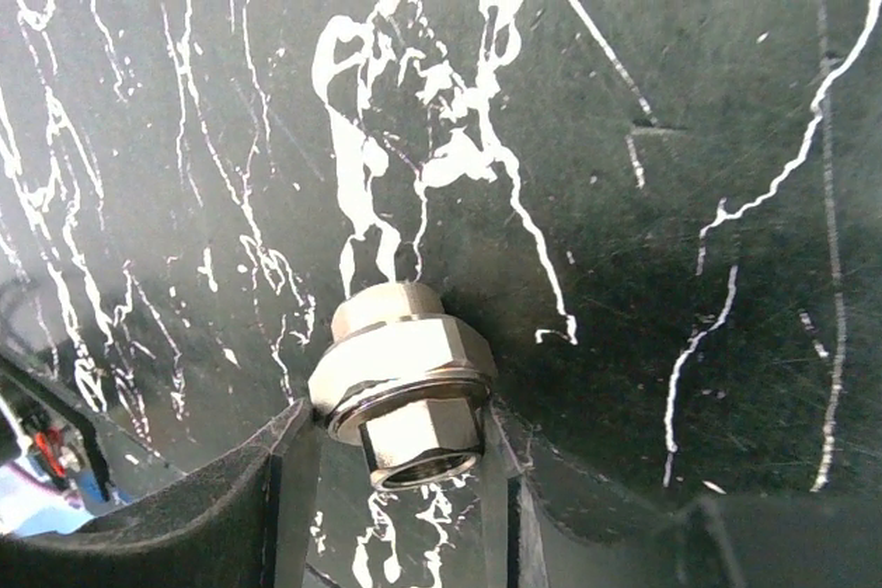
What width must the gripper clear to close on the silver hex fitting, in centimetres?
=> 4.0
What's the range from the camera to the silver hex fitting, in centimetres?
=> 13.0
